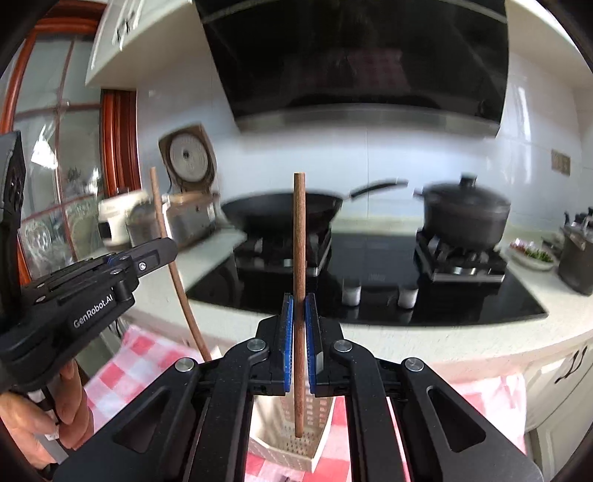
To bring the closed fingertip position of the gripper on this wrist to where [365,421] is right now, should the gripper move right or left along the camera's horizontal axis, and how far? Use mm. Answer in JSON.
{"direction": "right", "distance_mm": 17}

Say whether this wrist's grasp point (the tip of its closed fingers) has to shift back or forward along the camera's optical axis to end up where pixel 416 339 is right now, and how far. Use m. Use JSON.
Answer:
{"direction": "forward", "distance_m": 0.167}

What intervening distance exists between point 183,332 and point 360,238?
564 millimetres

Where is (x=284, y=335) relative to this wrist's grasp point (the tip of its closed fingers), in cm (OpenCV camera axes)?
(-0.7, 0.0, -4.2)

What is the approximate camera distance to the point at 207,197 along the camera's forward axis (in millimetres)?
760

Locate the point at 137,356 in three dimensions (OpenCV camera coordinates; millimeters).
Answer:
(-363, 252, 378)

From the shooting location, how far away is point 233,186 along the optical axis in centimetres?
90.5

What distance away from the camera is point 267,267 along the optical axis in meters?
0.540

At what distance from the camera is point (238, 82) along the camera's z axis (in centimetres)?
56.4

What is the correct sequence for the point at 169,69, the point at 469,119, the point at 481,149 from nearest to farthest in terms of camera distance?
the point at 469,119 < the point at 481,149 < the point at 169,69

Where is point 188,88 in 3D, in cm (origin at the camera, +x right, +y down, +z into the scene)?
(-49.5, -71.0, 77.0)

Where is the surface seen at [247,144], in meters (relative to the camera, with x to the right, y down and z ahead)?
(-0.198, -0.392, 0.820)

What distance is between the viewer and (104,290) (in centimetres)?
7.4

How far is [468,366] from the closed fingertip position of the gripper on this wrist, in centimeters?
31.0

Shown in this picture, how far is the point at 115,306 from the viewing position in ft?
0.248

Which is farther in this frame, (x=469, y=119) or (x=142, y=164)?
(x=142, y=164)

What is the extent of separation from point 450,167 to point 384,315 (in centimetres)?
63.4

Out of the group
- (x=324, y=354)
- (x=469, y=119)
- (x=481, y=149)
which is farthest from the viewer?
(x=481, y=149)

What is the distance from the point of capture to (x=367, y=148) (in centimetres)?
71.5

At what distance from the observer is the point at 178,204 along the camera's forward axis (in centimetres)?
64.8

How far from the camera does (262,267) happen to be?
54.3cm

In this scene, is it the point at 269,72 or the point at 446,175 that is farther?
the point at 446,175

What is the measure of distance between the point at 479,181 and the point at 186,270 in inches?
40.46

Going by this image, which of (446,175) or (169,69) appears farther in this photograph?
(169,69)

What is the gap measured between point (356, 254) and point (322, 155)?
1.274ft

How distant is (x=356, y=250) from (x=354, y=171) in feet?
1.010

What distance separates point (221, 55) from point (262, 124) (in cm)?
28.9
